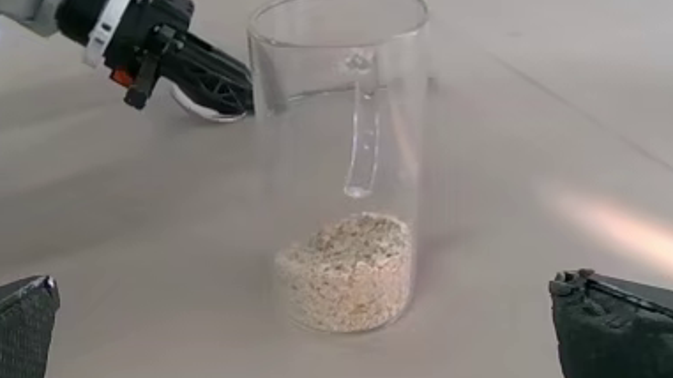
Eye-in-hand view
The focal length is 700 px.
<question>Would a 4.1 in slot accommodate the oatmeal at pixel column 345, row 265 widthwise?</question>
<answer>yes</answer>
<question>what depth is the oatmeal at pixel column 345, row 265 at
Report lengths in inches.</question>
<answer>about 10.9 in</answer>
